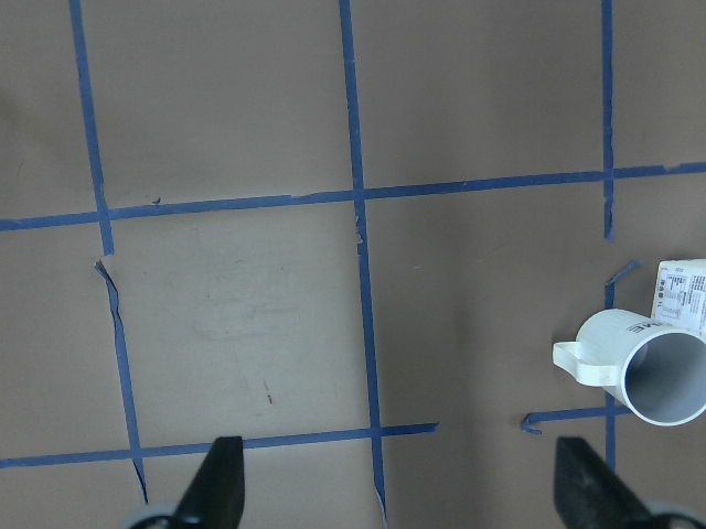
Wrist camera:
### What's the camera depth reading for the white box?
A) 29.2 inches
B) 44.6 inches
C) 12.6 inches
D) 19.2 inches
D

